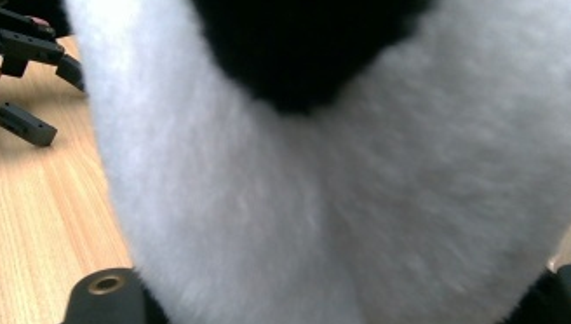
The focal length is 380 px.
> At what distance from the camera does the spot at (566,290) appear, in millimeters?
68 mm
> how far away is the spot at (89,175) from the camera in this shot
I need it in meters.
0.298 m
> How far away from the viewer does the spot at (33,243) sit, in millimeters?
245 mm
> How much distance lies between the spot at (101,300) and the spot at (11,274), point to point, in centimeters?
20.8 cm
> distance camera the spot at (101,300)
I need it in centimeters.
7.1 cm
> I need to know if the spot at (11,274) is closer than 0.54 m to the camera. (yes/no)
yes
